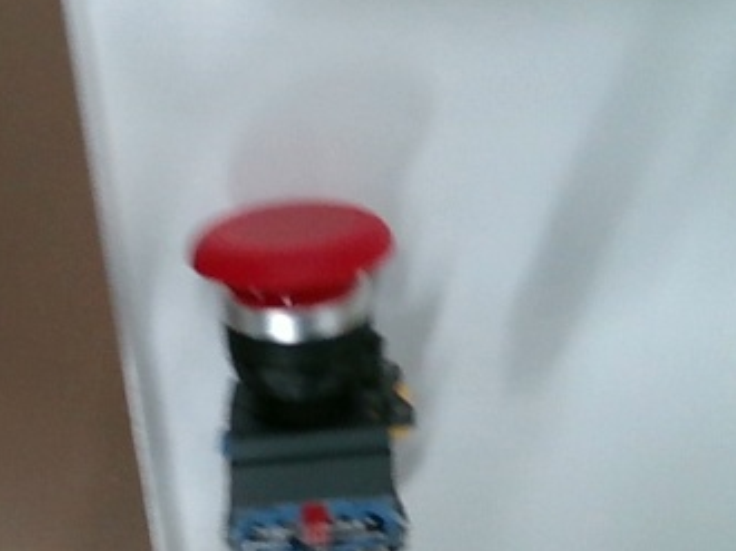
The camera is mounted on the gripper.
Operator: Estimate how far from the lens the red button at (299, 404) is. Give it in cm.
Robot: 25.3
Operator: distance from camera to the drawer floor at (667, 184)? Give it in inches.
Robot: 11.1
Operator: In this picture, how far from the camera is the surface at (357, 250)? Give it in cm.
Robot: 24.0
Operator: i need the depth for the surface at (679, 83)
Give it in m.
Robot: 0.276
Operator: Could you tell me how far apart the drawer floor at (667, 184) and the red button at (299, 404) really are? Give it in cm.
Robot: 13.5
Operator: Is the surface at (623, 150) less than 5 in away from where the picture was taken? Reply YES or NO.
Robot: NO
